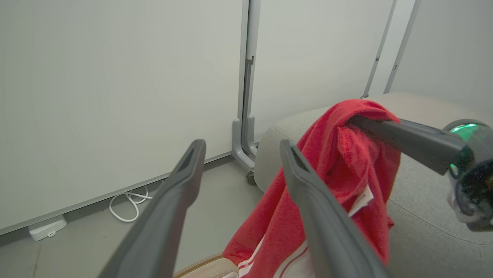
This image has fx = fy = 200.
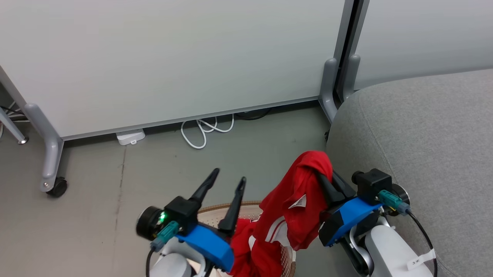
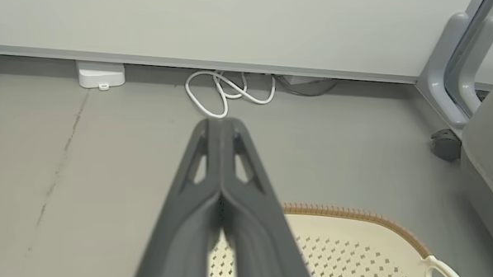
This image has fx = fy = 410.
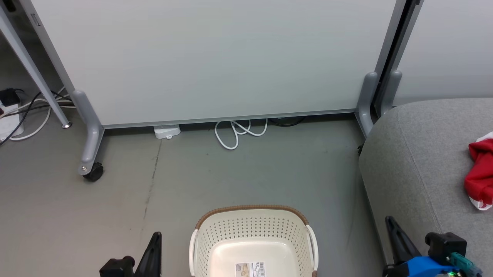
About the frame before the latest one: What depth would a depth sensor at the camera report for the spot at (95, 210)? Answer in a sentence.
The spot at (95, 210) sits about 0.604 m away.

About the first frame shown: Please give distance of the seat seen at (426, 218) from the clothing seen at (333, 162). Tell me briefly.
Approximately 0.309 m.

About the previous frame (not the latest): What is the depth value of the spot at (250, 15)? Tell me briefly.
Estimated at 0.750 m.

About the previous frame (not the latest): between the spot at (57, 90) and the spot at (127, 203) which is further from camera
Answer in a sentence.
I'd go with the spot at (57, 90).

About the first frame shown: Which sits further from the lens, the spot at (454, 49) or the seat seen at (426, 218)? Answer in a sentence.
The spot at (454, 49) is the farther one.

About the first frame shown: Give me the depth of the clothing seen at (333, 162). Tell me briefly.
0.150 m, roughly.

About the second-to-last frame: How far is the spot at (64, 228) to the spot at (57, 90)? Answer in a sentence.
The distance is about 0.328 m.

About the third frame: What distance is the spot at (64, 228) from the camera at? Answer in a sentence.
The depth is 0.573 m.

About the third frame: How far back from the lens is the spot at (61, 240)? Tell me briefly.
0.560 m from the camera.

